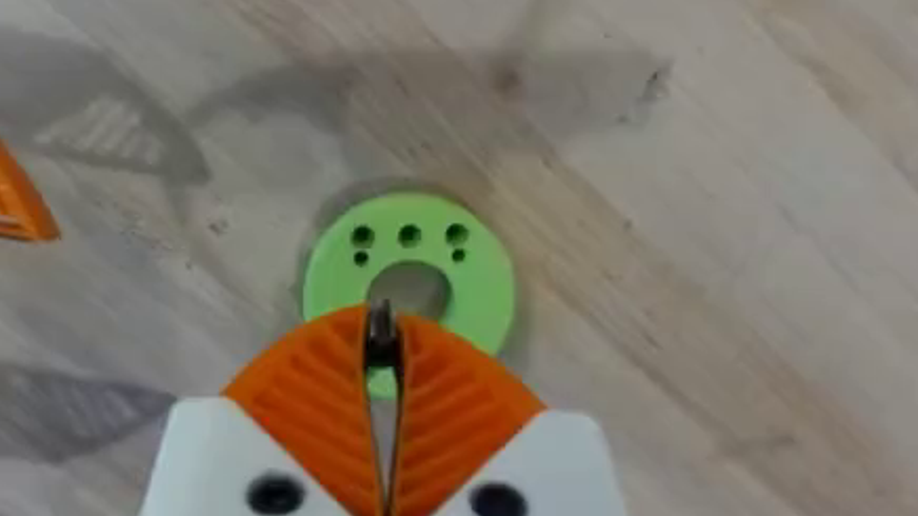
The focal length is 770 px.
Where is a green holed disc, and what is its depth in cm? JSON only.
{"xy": [398, 228], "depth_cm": 31.3}
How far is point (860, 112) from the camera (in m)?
0.33
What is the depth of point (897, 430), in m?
0.37
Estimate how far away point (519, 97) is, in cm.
32.0
